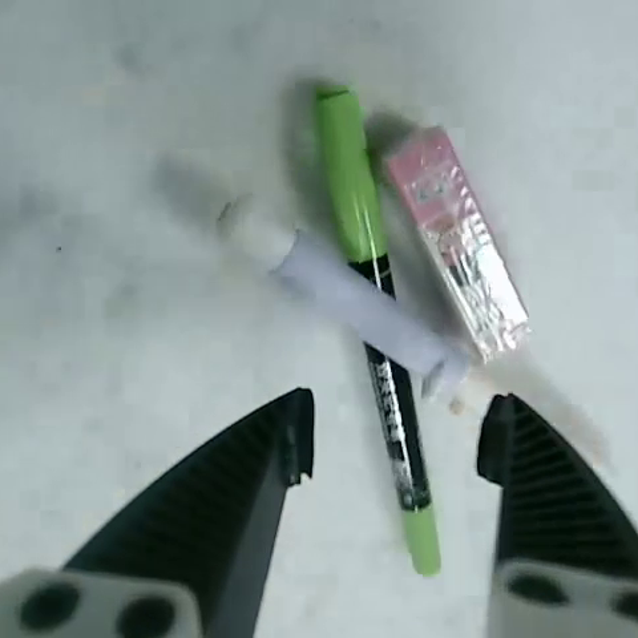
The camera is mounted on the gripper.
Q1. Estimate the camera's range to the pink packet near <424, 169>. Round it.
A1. 15 cm

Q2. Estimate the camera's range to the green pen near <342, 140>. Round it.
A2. 14 cm

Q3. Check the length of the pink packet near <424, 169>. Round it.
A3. 6 cm

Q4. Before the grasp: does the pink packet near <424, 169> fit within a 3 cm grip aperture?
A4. yes

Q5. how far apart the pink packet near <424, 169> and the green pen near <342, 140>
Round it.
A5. 2 cm

